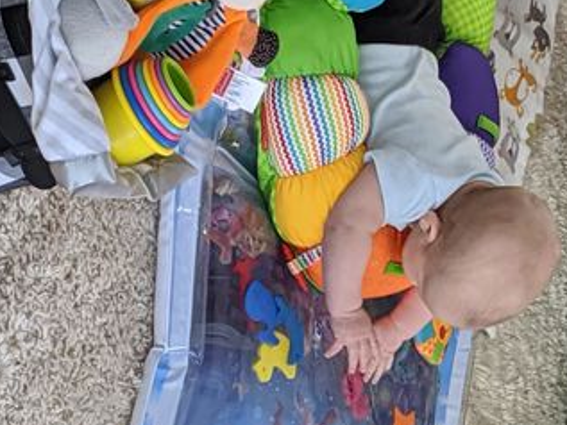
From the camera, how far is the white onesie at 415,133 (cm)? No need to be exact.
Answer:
174 cm
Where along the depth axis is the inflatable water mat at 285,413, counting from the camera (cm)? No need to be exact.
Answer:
179 cm
